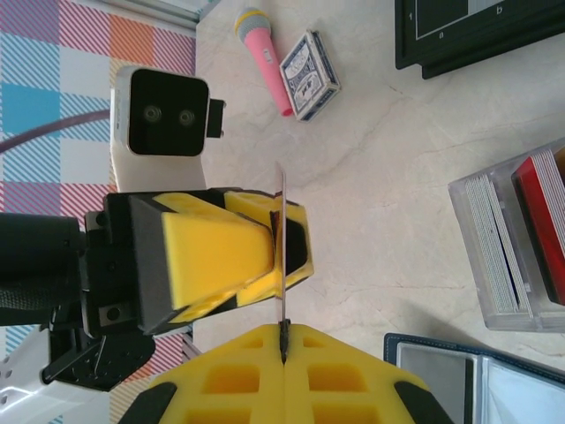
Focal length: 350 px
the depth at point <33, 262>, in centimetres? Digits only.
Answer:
20
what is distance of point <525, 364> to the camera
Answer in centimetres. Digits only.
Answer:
25
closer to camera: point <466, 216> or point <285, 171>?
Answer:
point <466, 216>
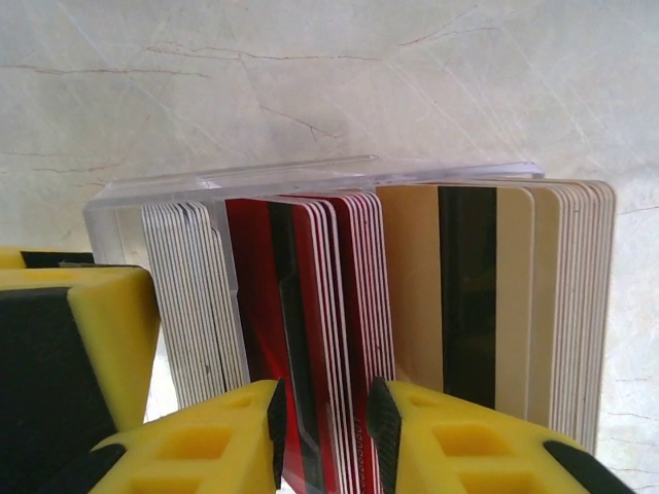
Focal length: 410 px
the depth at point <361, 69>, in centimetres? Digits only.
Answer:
13
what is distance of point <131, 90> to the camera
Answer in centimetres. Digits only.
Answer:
13
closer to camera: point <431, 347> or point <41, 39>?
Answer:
point <431, 347>
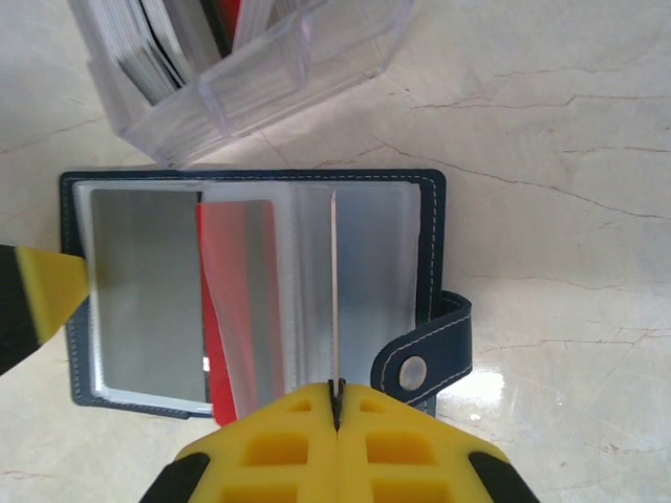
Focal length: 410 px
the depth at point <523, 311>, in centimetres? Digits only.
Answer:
14
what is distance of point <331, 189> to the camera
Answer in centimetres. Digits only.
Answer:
15
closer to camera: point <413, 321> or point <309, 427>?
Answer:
point <309, 427>
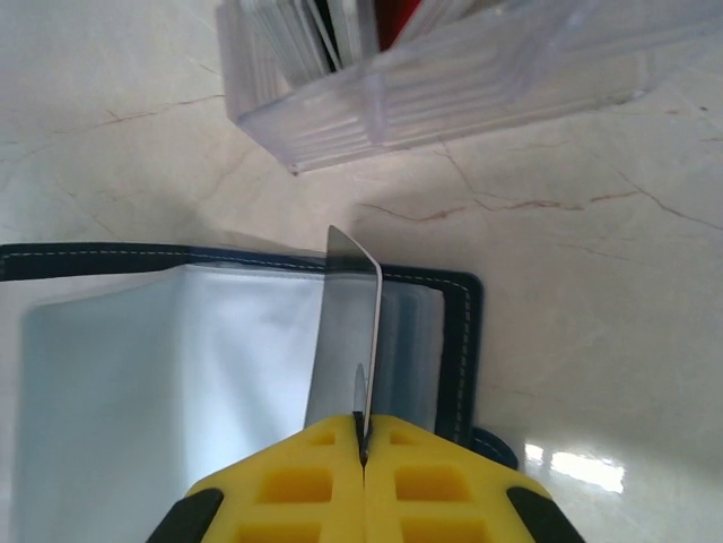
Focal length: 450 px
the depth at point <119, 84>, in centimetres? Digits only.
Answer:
16
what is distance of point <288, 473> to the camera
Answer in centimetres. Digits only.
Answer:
7
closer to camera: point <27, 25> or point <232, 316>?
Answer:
point <232, 316>
